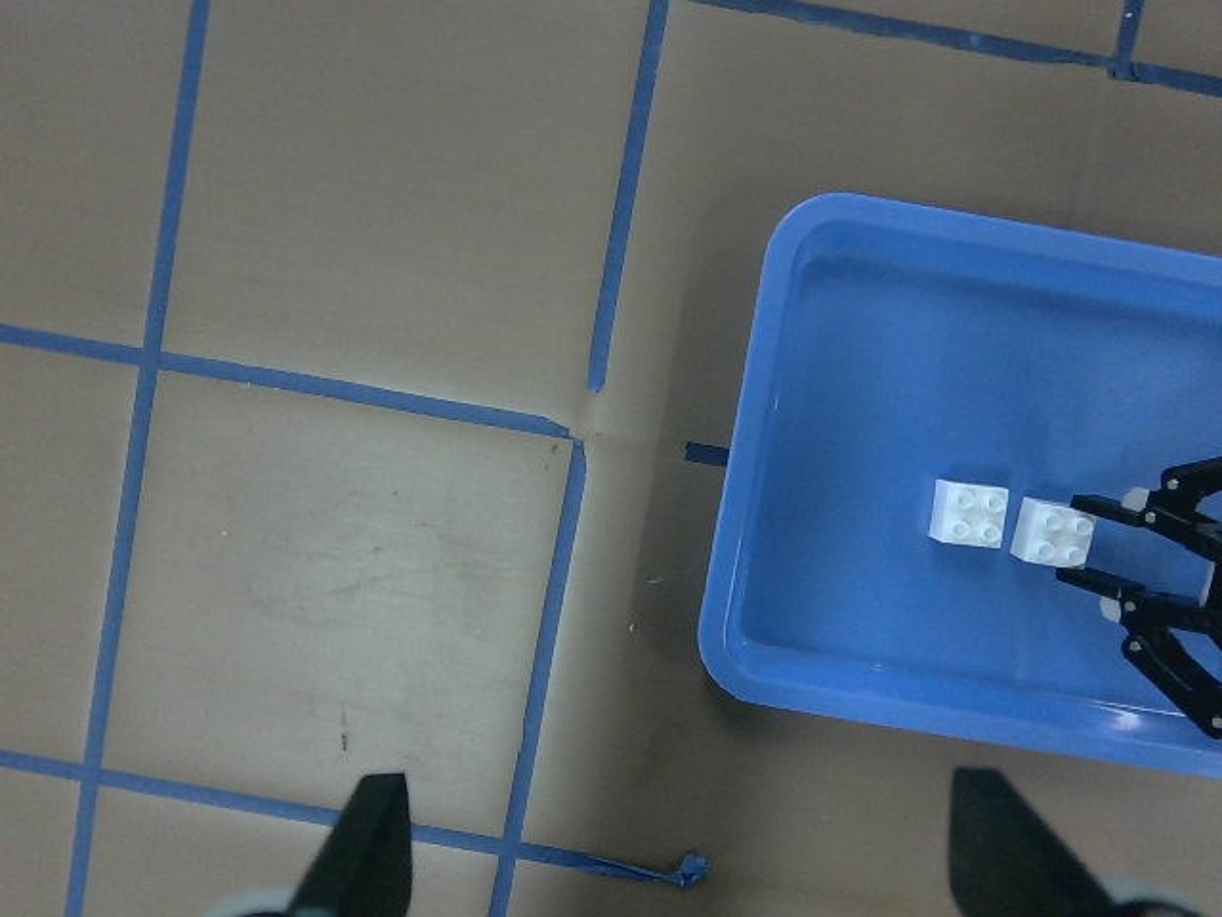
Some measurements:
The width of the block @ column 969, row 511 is 3.7 cm.
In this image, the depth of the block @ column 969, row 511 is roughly 46.5 cm.
